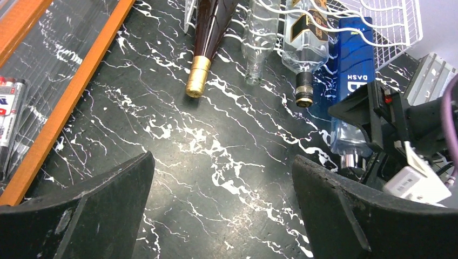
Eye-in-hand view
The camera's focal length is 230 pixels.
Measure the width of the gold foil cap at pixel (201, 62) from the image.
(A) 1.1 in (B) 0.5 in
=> (A) 1.1 in
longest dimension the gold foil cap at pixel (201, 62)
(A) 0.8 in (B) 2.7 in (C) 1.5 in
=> (B) 2.7 in
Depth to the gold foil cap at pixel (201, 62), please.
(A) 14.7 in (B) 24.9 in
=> (A) 14.7 in
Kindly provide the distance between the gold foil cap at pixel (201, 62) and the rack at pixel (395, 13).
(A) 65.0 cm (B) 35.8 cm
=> (B) 35.8 cm
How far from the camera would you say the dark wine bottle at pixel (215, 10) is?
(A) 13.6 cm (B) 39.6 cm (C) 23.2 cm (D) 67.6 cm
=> (B) 39.6 cm
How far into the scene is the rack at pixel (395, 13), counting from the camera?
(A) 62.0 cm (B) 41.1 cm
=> (B) 41.1 cm
